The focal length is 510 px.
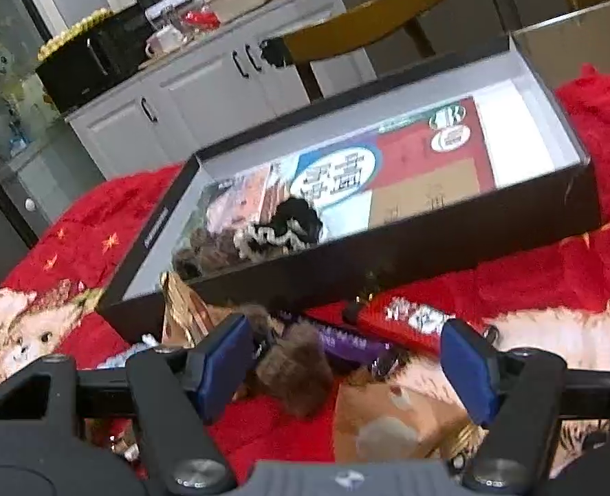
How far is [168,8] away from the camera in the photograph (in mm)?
1954

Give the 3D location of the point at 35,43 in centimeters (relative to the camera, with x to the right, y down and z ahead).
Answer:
(-133.0, -94.4, 209.3)

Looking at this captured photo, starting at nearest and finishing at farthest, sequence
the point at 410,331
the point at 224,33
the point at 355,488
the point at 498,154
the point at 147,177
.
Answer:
the point at 355,488
the point at 410,331
the point at 498,154
the point at 147,177
the point at 224,33

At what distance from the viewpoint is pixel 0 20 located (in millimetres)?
1905

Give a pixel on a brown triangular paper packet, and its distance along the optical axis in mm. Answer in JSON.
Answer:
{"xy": [399, 419], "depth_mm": 171}

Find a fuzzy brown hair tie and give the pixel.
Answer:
(296, 371)

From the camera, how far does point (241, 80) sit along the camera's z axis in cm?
182.8

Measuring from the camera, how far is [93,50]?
1833 millimetres

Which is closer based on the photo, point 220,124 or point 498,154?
point 498,154

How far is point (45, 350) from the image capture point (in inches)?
16.28

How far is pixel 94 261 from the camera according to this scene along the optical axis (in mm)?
514

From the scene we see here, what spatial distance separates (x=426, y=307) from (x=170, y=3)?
7.054 ft

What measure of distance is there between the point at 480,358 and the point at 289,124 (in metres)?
0.383

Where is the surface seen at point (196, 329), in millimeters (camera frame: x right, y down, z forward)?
(-55, 41, 255)

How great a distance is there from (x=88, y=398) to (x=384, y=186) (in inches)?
11.05

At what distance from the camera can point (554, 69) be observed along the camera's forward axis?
1.298 ft

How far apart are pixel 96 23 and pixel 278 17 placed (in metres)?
0.748

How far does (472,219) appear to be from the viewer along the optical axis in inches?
9.11

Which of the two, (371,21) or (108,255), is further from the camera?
(371,21)
